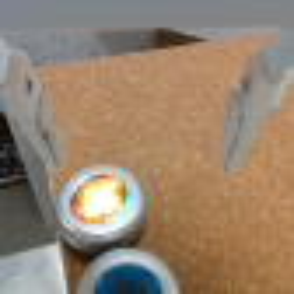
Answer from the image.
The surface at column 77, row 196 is 4 cm above the table.
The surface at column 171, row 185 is 0 cm above the table.
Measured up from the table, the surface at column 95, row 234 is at 3 cm.
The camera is 28 cm above the table.
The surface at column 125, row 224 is 3 cm above the table.
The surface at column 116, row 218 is 4 cm above the table.
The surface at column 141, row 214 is 3 cm above the table.
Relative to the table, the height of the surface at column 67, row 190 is 4 cm.
